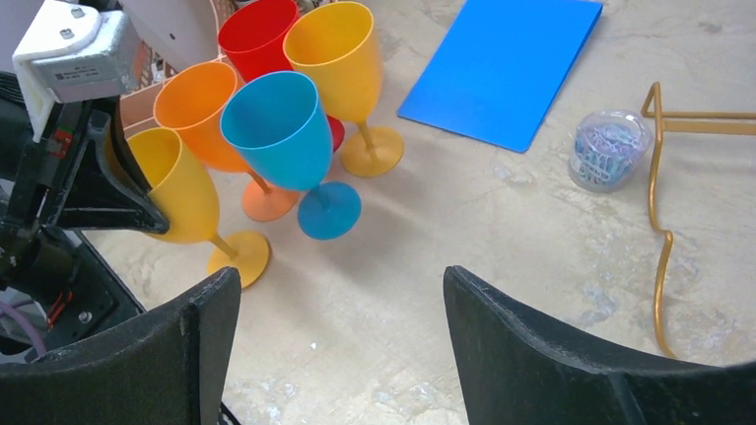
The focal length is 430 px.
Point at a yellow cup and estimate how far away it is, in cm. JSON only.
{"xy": [182, 193], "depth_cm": 34.5}
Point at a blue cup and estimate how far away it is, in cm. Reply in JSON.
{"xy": [272, 123], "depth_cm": 38.9}
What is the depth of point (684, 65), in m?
0.450
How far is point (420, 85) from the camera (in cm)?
53.1
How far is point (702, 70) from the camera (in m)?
0.441
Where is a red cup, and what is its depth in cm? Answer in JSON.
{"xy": [255, 28], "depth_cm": 44.1}
